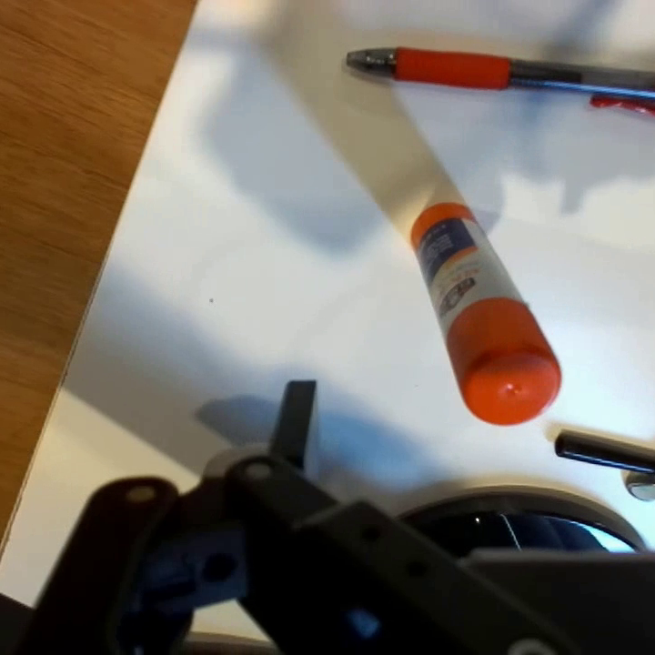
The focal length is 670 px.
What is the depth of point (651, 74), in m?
0.236
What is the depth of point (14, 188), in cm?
100.1
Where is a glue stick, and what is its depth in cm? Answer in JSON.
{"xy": [505, 365], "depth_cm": 16.4}
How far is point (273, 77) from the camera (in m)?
0.234
